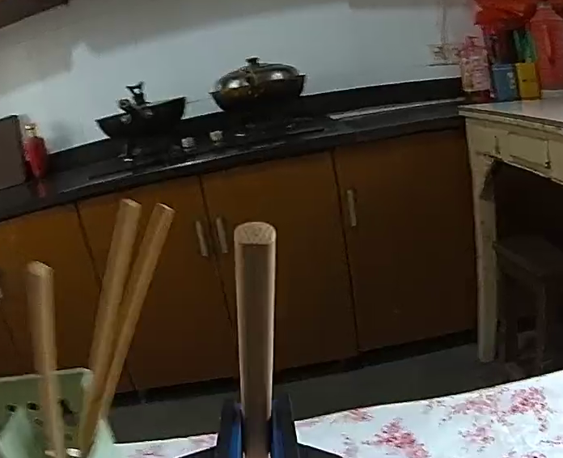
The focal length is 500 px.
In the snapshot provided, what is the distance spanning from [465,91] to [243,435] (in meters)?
1.974

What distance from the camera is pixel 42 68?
1.794m

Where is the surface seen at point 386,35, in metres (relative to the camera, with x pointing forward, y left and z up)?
(1.833, -0.412, 0.767)

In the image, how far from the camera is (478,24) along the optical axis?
176.4cm

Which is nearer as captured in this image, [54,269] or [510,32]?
[54,269]

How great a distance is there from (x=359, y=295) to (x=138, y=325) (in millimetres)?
692

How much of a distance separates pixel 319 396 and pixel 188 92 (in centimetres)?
120.5

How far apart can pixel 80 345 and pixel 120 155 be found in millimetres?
723

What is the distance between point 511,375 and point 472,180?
57.9cm

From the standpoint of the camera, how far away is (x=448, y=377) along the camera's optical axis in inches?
56.25

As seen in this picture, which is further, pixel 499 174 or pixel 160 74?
pixel 160 74

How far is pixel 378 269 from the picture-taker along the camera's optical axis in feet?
4.878

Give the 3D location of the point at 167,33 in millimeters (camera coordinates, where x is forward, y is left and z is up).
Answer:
(1795, 426, 764)

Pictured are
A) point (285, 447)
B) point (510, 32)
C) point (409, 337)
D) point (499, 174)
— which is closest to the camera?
point (285, 447)

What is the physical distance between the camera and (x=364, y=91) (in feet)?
6.150

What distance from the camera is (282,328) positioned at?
1524mm

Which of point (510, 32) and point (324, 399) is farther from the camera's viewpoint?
point (510, 32)

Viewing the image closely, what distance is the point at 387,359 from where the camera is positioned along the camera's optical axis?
1.595 metres

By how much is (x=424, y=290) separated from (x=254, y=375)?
4.902ft

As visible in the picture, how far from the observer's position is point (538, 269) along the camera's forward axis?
1047 millimetres

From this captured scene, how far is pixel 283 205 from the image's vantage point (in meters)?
1.415

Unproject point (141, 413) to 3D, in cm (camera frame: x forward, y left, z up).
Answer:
(151.7, 46.1, -59.9)

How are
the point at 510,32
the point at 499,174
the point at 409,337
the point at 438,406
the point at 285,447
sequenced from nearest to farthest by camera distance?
the point at 285,447 < the point at 438,406 < the point at 499,174 < the point at 409,337 < the point at 510,32
